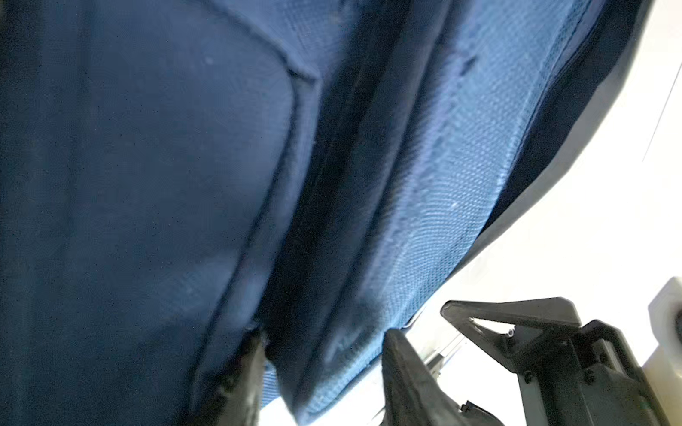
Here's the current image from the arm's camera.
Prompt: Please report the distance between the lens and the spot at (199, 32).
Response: It's roughly 4.5 centimetres from the lens.

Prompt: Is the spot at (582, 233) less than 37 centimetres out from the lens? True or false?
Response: false

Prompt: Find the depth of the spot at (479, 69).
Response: 6.6 centimetres or so.

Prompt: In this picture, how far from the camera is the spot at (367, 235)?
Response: The depth is 8.3 centimetres.

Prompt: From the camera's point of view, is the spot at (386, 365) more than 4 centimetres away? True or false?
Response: true

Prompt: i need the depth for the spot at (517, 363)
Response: 21.9 centimetres from the camera.

